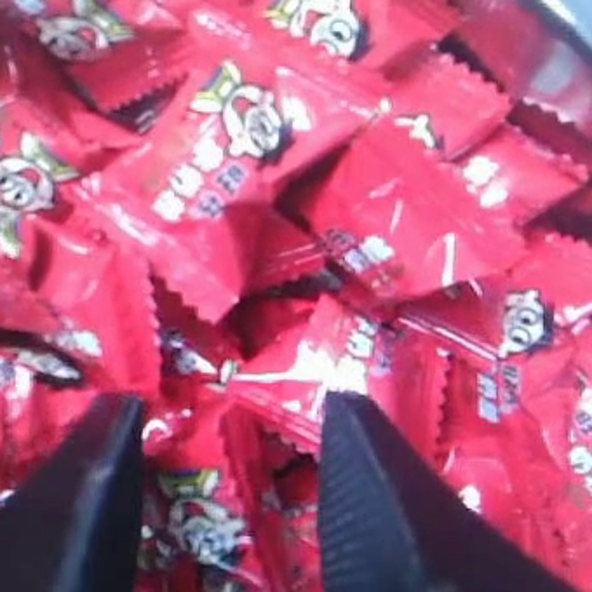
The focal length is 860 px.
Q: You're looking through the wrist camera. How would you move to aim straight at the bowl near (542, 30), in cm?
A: 4.5 to the right, 5.4 up
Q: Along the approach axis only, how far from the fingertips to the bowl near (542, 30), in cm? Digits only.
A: 2.6
